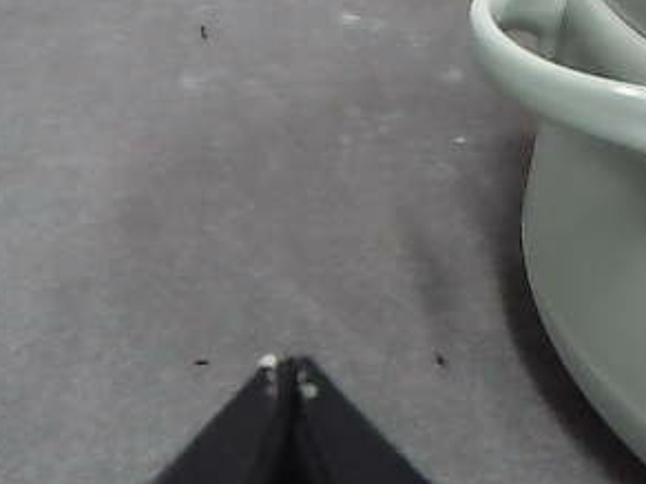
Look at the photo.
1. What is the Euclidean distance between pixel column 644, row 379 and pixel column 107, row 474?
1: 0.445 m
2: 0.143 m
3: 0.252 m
2: 0.143 m
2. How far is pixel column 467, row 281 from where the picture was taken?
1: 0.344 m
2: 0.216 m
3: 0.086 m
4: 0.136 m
1: 0.344 m
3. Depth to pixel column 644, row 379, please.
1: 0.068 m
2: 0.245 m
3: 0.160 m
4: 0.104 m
2: 0.245 m
